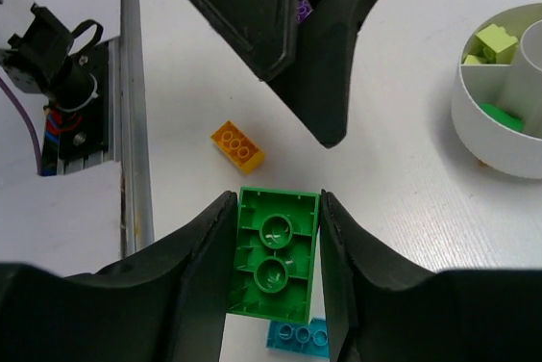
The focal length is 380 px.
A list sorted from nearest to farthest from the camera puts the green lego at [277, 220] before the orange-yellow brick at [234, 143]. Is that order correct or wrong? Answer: correct
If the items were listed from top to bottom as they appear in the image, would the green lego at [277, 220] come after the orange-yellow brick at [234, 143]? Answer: yes
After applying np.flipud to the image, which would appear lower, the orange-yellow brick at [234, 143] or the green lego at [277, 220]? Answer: the orange-yellow brick
